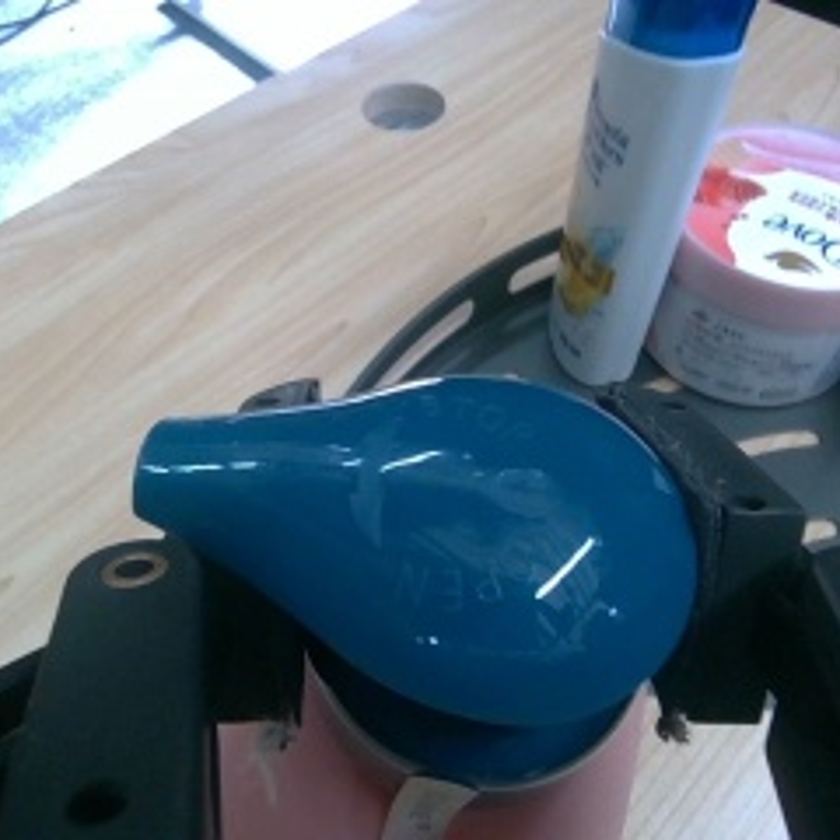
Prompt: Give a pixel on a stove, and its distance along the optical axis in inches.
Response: Not visible.

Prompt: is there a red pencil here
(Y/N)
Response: N.

